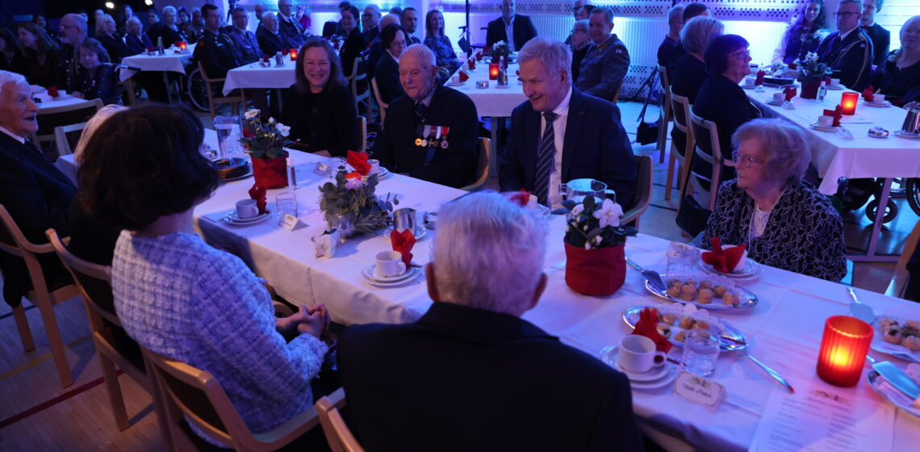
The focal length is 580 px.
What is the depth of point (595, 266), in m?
1.68
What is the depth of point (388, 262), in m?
1.84
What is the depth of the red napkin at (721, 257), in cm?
178.5
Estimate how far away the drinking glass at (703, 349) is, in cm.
135.3
